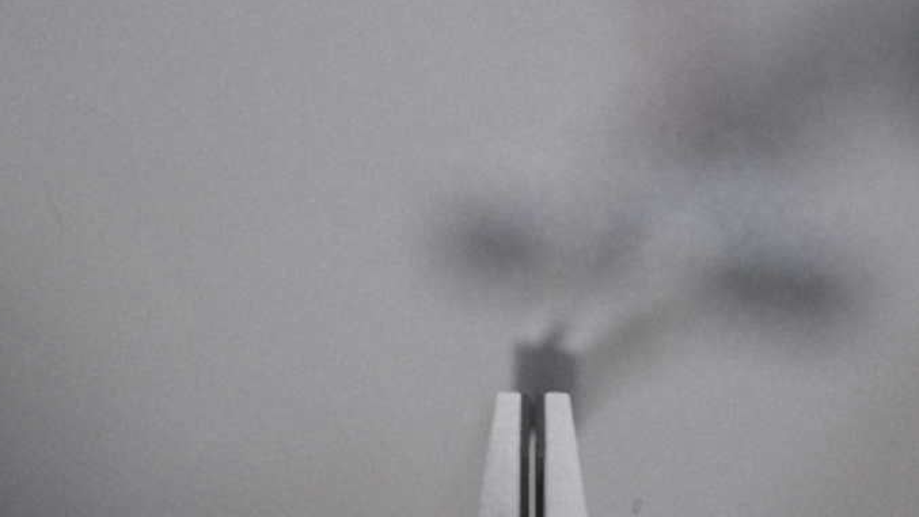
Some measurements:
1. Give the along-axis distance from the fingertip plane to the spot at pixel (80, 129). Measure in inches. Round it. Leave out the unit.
1
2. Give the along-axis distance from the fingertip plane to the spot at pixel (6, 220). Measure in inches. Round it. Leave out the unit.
1
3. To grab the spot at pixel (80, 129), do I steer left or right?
left
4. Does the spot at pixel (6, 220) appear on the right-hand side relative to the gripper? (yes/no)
no
